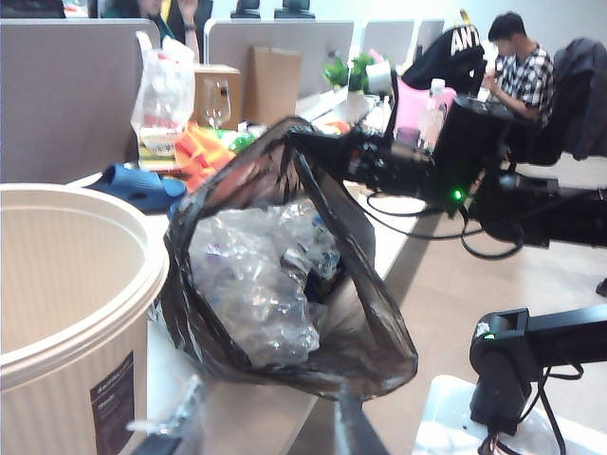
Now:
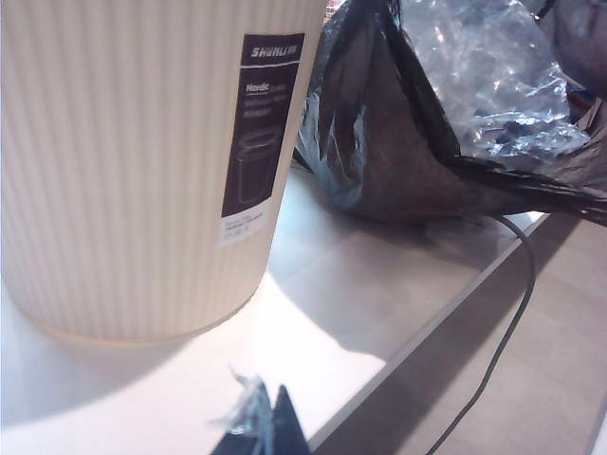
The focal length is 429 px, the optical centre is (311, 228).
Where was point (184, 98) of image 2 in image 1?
[57, 439]
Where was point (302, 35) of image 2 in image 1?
[131, 352]
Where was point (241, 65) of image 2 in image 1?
[92, 402]
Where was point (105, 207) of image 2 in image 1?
out of view
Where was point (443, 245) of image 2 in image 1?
hidden
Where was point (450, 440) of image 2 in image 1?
out of view
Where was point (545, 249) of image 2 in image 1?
[412, 260]
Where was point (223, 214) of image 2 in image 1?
out of view
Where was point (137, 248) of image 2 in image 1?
out of view
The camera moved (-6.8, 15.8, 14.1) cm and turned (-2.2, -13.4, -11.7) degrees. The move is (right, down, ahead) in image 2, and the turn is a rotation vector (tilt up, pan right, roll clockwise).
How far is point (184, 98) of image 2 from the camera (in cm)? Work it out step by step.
Match in image 1: (57, 439)
Lens distortion: small
Without the rotation = (57, 439) rotated by (2.2, 13.4, 11.7) degrees = (150, 358)
Parallax in y = 358 − 98 = 260 px
Pixels from centre = 358 − 228 = 130 px
Depth = (focal length × move down − pixels from centre × move ahead) / parallax = (429 × 15.8 − 130 × 14.1) / 260 = (6778.2 − 1833) / 260 = 4945.2 / 260 = 19.0 cm
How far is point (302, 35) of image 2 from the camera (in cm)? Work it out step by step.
Match in image 1: (131, 352)
Lens distortion: small
Without the rotation = (131, 352) rotated by (2.2, 13.4, 11.7) degrees = (223, 300)
Parallax in y = 300 − 35 = 265 px
Pixels from centre = 300 − 228 = 72 px
Depth = (focal length × move down − pixels from centre × move ahead) / parallax = (429 × 15.8 − 72 × 14.1) / 265 = (6778.2 − 1015.2) / 265 = 5763 / 265 = 21.7 cm
